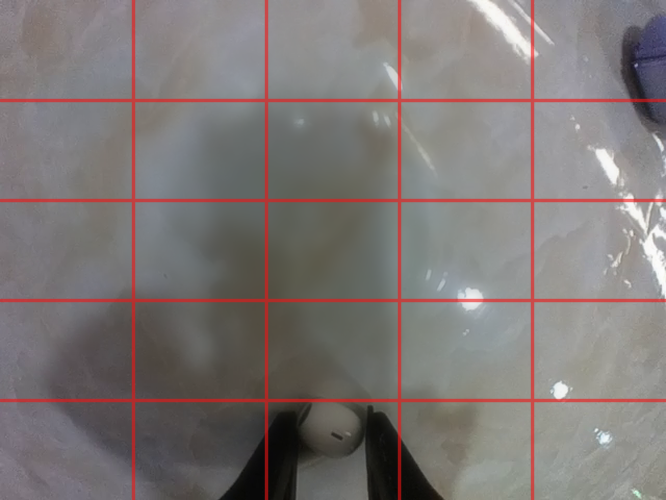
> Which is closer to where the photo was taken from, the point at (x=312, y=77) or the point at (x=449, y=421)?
The point at (x=312, y=77).
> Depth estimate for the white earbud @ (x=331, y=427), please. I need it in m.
0.085 m.
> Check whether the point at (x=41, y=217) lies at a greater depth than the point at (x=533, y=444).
No.
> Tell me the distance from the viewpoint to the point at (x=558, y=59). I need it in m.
0.076 m.
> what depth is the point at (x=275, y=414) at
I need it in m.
0.094 m.
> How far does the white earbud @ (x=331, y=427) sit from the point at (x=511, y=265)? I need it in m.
0.065 m.
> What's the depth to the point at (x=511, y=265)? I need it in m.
0.088 m.
